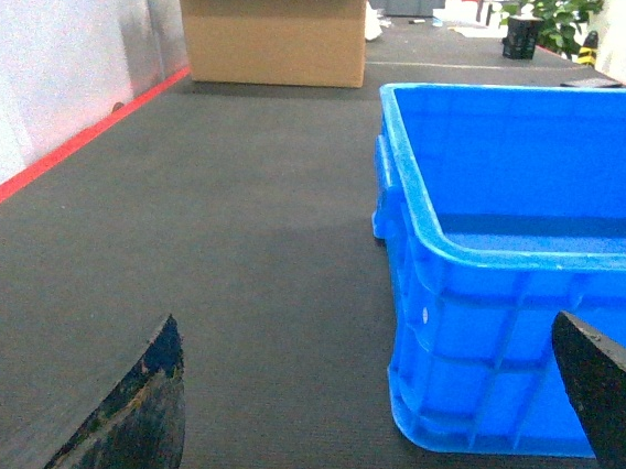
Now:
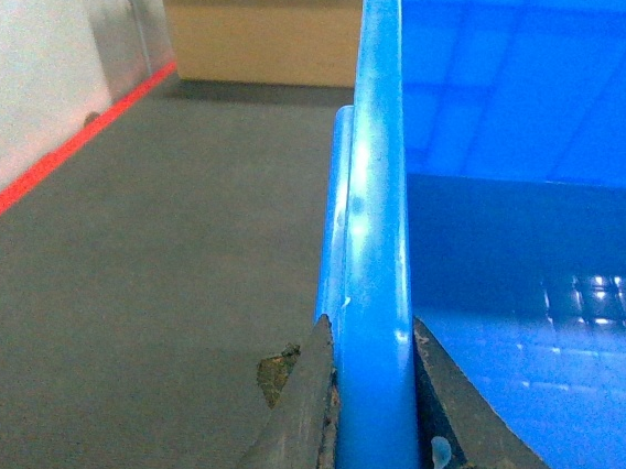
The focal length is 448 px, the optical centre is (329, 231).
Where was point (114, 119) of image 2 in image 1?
[139, 106]
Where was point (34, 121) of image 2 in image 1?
[76, 100]
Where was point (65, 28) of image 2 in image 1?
[102, 26]
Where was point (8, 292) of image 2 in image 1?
[78, 208]
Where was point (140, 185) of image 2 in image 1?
[173, 147]
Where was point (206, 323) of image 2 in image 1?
[250, 222]
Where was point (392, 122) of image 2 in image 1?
moved
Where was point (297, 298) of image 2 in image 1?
[321, 208]
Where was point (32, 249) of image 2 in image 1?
[90, 185]
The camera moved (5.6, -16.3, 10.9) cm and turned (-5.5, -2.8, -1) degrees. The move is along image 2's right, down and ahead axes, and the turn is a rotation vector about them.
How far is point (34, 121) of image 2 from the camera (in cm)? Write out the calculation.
Match in image 1: (76, 100)
Lens distortion: small
Corrected for the turn = (76, 100) rotated by (5.5, 2.8, 1) degrees = (99, 52)
Parallax in y = 52 - 121 = -69 px
Pixels from centre = 52 - 231 = -179 px
Depth = (focal length × move down - pixels from centre × move ahead) / parallax = (448 × (-16.3) - (-179) × 10.9) / (-69) = (-7302.4 - (-1951.1)) / (-69) = -5351.3 / (-69) = 77.6 cm
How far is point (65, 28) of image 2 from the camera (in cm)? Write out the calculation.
Match in image 1: (102, 26)
Lens distortion: small
Corrected for the turn = (102, 26) rotated by (5.5, 2.8, 1) degrees = (122, -27)
Parallax in x = 122 - 65 = 57 px
Pixels from centre = 122 - 329 = -207 px
Depth = (focal length × move right - pixels from centre × move ahead) / parallax = (448 × 5.6 - (-207) × 10.9) / 57 = (2508.8 - (-2256.3)) / 57 = 4765.1 / 57 = 83.6 cm
